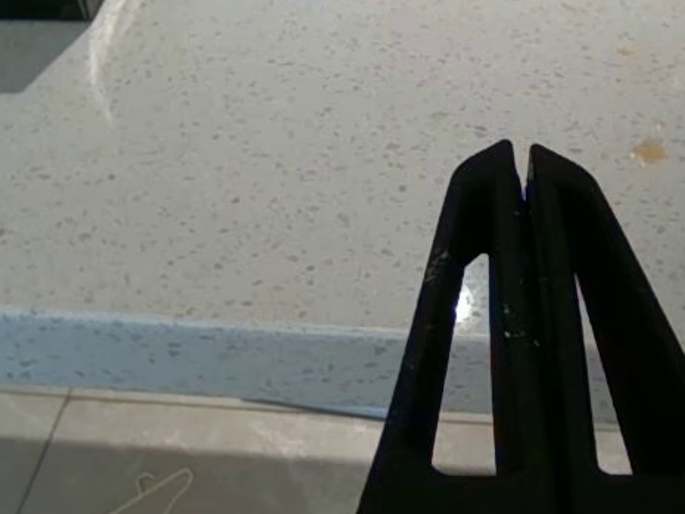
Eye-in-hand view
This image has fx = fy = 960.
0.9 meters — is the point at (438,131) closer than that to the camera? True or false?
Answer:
True.
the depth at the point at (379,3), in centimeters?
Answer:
49 centimeters.
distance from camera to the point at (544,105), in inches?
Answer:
16 inches.
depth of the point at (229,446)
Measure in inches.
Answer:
52 inches.
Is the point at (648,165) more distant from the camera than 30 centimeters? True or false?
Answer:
True.
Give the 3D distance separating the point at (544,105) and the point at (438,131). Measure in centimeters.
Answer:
5 centimeters.
